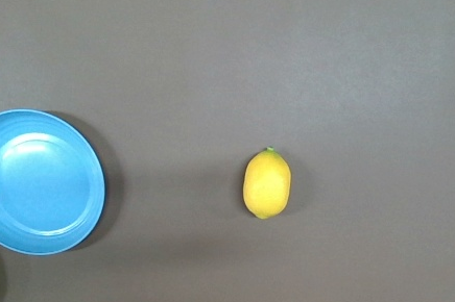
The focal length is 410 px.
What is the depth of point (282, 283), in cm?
59.2
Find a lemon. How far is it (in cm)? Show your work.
Pixel: (268, 170)
Opposite edges: (263, 218), (271, 147)
Size in pixels = sqrt((271 - 263)^2 + (218 - 147)^2) = 71 px
Physical size ≈ 9.4 cm
Distance from the camera = focal length * physical size / size in pixels = 410 * 9.4 / 71 = 54.3 cm
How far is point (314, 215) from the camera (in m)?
0.57
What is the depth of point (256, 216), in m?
0.57
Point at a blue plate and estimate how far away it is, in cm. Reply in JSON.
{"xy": [29, 177], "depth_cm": 55.2}
